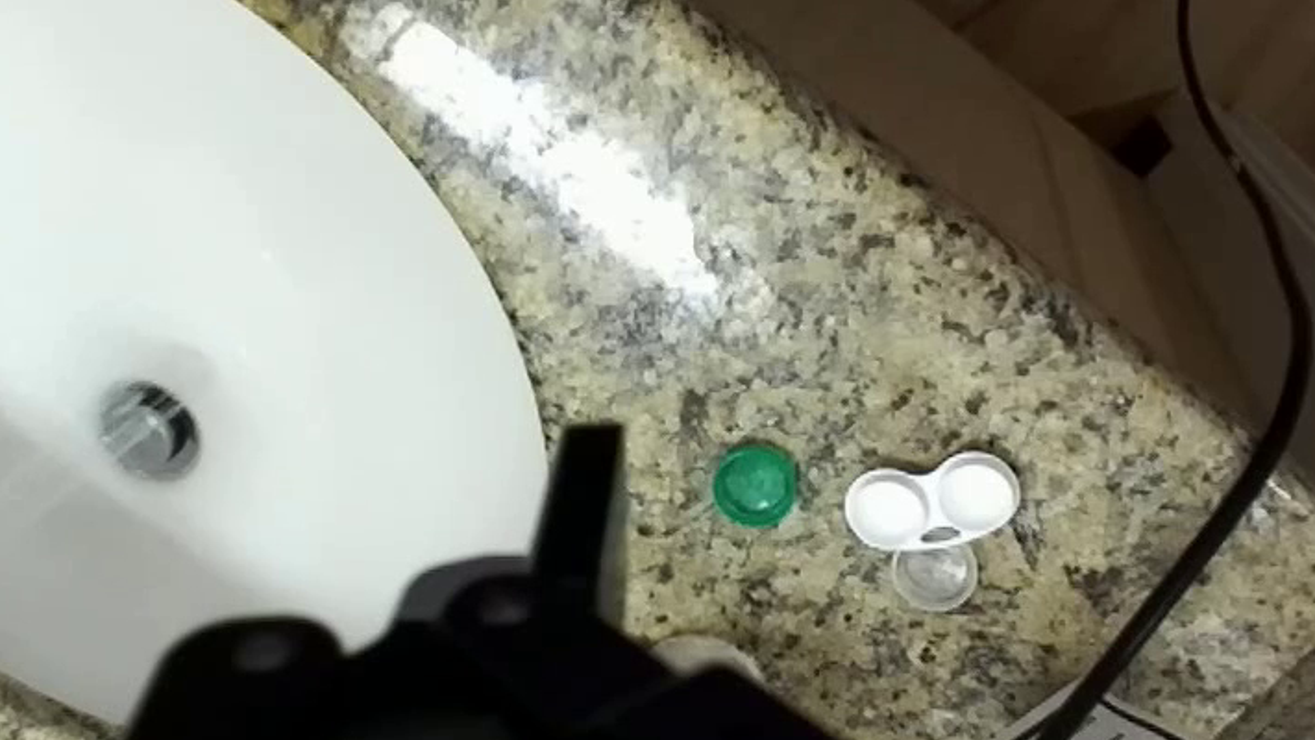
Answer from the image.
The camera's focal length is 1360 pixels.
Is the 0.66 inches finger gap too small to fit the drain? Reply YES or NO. YES.
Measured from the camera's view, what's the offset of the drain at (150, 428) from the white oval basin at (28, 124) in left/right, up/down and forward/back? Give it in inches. Right 1.4 inches / down 4.7 inches / forward 1.0 inches.
